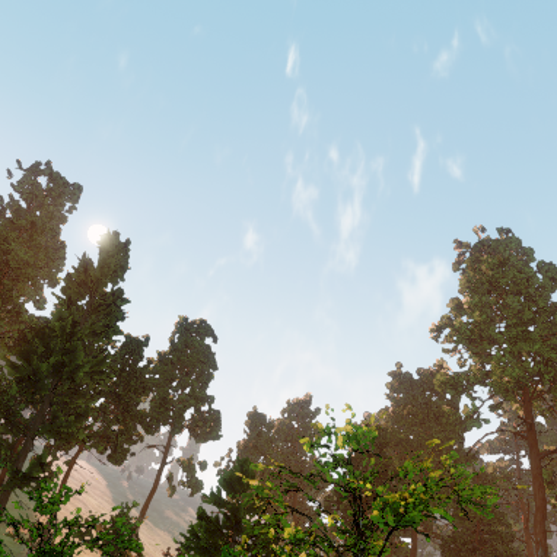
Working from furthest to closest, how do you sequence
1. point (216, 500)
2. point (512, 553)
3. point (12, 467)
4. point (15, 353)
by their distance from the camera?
point (512, 553) → point (15, 353) → point (12, 467) → point (216, 500)

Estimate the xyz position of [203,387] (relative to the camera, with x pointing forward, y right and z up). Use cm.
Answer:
(4757, -797, -1167)

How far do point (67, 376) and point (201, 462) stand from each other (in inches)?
699

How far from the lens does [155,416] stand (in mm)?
43333

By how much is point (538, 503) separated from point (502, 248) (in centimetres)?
2922

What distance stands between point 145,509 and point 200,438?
9272mm

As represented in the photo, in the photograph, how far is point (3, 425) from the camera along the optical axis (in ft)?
123

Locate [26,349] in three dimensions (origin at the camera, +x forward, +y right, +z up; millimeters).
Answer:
(36896, -20557, -5954)

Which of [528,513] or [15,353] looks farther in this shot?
[528,513]

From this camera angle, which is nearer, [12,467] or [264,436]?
[12,467]

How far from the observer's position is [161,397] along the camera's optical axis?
45.5 meters

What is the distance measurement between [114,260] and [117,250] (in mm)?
2231

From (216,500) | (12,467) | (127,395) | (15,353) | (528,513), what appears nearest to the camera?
(216,500)

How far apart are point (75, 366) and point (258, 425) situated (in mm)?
24304

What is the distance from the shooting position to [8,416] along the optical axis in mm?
36860

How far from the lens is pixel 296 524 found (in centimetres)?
5208

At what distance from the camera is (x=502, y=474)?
192ft

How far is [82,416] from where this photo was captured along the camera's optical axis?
1421 inches

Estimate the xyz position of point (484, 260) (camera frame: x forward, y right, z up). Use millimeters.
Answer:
(61717, 26271, 1734)

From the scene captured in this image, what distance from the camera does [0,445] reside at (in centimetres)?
3365

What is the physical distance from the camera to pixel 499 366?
48.2m

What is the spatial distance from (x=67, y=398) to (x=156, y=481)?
1276 centimetres

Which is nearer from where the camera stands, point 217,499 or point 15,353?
point 217,499
